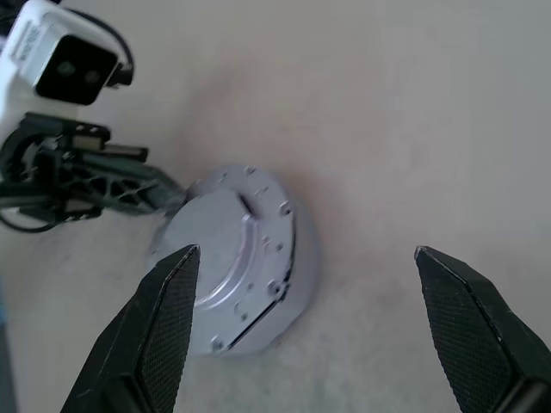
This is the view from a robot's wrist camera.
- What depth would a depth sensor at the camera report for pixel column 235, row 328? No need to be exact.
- 14 cm
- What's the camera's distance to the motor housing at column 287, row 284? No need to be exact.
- 14 cm
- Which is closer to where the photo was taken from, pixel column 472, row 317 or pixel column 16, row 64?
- pixel column 472, row 317
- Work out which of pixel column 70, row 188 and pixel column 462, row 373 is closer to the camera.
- pixel column 462, row 373
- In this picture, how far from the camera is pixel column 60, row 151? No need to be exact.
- 17 cm
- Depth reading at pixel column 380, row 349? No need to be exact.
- 13 cm
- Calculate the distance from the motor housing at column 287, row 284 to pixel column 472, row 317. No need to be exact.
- 8 cm
